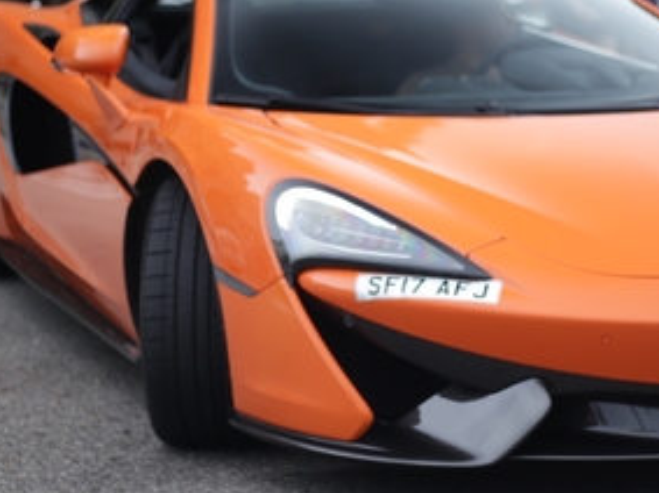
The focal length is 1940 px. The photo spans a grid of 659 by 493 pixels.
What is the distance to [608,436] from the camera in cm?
365

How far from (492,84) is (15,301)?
2184 mm

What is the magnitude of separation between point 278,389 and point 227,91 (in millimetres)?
973

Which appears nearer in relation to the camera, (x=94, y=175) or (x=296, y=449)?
(x=296, y=449)

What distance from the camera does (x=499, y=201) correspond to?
3883 mm

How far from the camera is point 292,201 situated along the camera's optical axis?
391cm

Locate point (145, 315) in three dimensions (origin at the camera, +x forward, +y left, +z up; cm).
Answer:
(421, 39, -15)

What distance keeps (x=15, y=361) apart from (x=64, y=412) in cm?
66

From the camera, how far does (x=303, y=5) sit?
497cm

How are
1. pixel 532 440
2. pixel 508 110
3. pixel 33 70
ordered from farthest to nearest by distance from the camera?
pixel 33 70
pixel 508 110
pixel 532 440

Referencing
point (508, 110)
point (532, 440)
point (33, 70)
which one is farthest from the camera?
point (33, 70)

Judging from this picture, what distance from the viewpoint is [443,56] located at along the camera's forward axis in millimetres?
4824

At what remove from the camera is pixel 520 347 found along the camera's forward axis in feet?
11.9

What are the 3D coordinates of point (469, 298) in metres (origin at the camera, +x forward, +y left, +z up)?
(3.63, -0.26, -0.10)

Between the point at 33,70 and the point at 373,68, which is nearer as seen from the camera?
the point at 373,68

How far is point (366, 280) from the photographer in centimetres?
371

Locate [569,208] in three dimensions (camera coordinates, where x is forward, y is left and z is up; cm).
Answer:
(389, -48, 8)

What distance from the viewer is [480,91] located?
466 centimetres

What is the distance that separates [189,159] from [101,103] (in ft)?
2.81

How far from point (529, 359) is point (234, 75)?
1359 millimetres

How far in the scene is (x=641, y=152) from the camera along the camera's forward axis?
4.19 metres

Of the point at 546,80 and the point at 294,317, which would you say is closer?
the point at 294,317

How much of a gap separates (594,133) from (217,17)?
1104 millimetres
